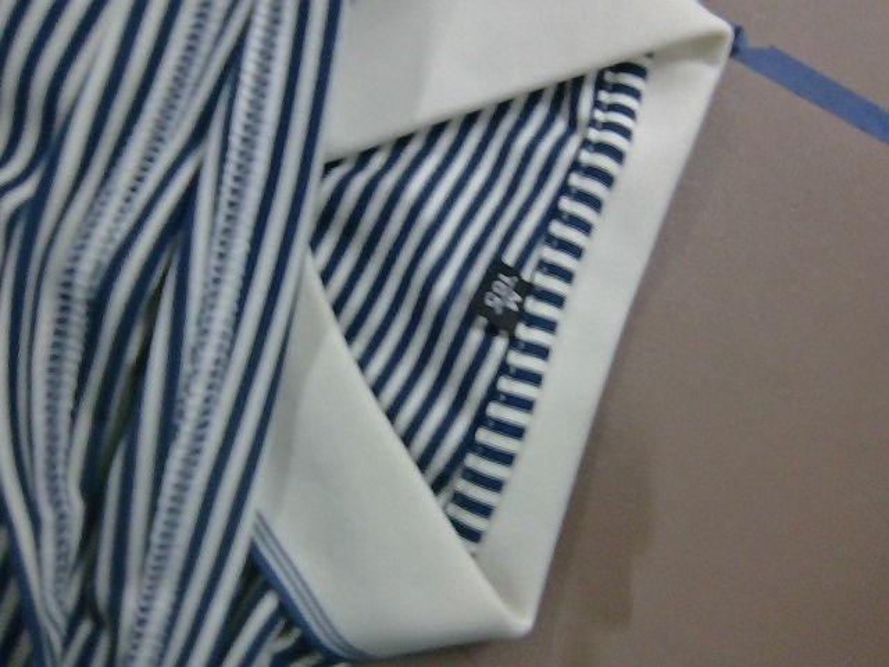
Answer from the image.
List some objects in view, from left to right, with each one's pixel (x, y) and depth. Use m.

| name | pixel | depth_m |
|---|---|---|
| striped polo shirt | [272, 396] | 0.145 |
| blue tape strip | [782, 68] | 0.188 |

